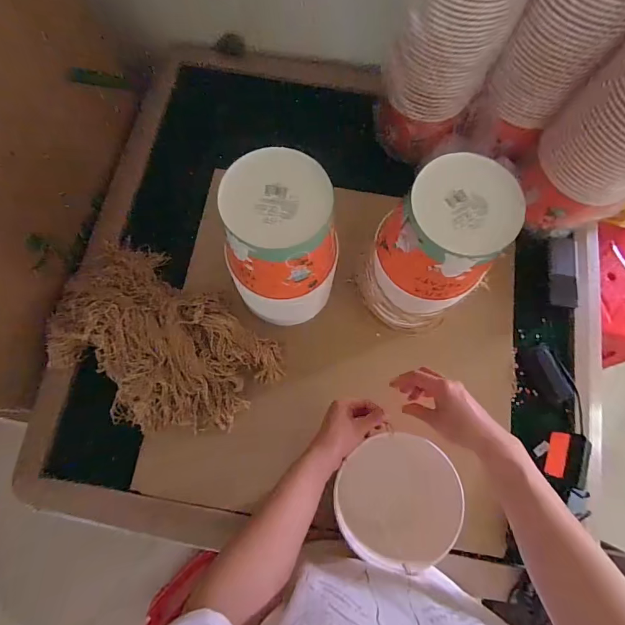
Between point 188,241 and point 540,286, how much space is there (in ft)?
2.135

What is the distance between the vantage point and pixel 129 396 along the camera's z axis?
595 mm

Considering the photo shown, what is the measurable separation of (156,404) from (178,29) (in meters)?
0.672

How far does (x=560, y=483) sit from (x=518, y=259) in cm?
37.5

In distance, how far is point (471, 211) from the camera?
44.1 cm

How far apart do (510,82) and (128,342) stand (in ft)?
2.363

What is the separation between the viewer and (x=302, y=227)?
432 millimetres

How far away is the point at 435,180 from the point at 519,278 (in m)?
0.361

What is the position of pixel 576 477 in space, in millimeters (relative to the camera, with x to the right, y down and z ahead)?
(398, 249, 577)

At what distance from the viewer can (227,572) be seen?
395 mm

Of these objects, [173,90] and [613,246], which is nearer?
[173,90]

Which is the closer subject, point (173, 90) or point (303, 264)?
point (303, 264)

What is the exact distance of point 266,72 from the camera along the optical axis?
2.574 feet

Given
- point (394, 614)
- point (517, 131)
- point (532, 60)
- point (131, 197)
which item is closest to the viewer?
point (394, 614)

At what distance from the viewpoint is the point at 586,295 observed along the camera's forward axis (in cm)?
68.6

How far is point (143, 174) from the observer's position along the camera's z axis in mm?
759

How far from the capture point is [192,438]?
619 mm

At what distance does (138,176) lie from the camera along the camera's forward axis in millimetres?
753

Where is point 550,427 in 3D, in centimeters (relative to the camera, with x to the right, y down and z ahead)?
(39.7, 19.2, 63.5)

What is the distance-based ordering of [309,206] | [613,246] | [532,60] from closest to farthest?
1. [309,206]
2. [532,60]
3. [613,246]

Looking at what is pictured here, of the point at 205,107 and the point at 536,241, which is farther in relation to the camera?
the point at 205,107

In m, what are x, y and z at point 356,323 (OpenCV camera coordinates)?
(0.081, 0.021, 0.699)

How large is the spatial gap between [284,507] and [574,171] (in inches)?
25.58
